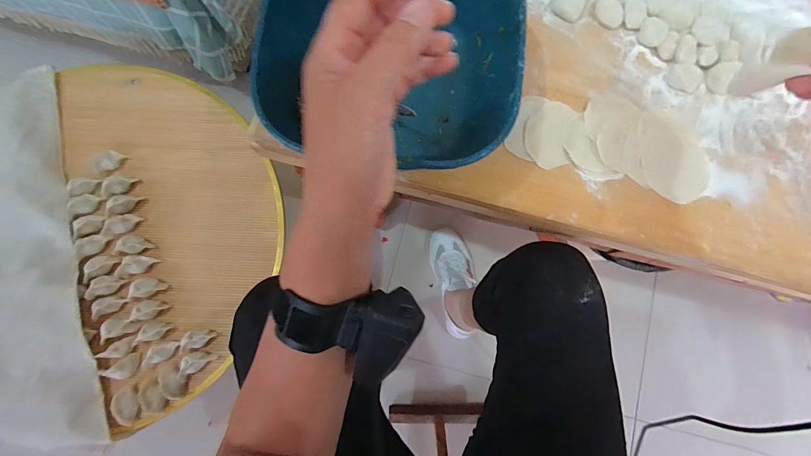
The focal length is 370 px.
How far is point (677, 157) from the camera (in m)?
0.362
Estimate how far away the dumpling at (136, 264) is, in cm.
50.9
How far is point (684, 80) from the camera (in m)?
0.376
